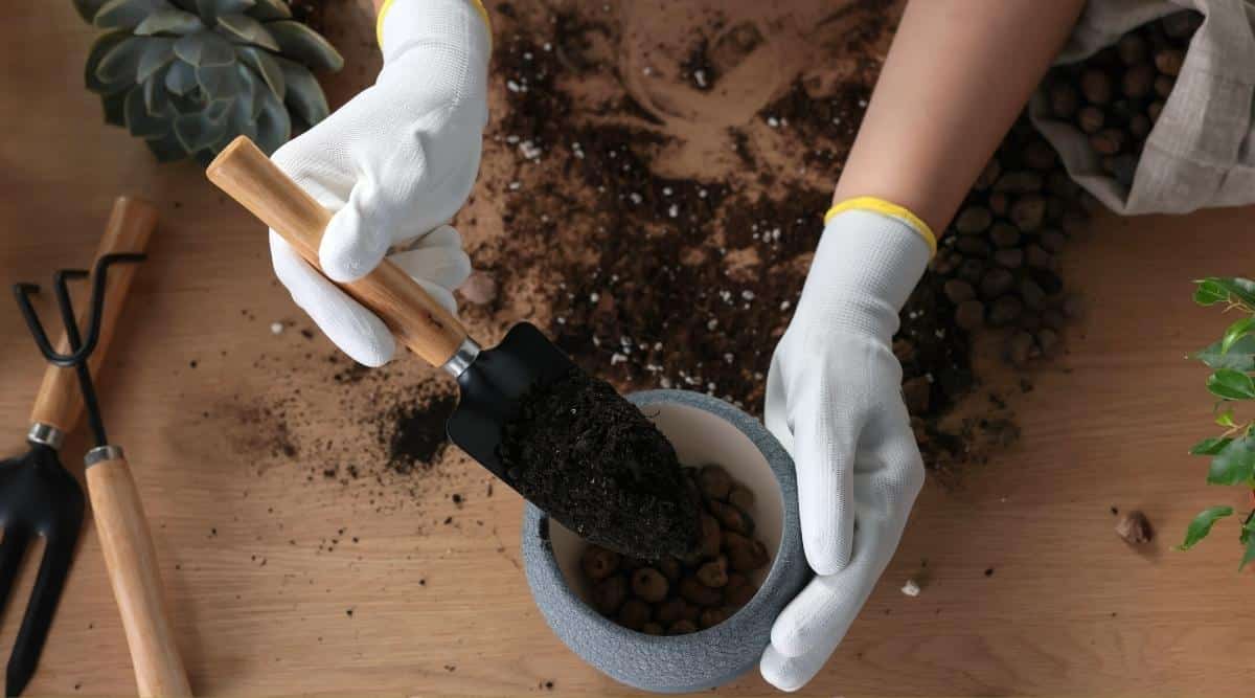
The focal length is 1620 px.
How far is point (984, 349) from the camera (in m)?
0.792
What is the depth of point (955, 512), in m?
0.770
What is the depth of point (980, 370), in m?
0.789
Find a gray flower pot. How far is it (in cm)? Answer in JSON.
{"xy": [710, 645], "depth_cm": 63.7}
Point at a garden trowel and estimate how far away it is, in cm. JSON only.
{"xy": [428, 333], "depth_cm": 62.8}
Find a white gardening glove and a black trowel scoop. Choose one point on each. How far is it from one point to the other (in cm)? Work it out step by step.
White gardening glove: at (843, 425), depth ≈ 69.8 cm
Black trowel scoop: at (504, 389), depth ≈ 64.9 cm
Difference in the image plane ≈ 14.3 cm
Depth difference = 69.8 - 64.9 = 4.9 cm
Distance = √(difference in the image plane² + depth difference²) = √(14.3² + 4.9²) = 15.1 cm
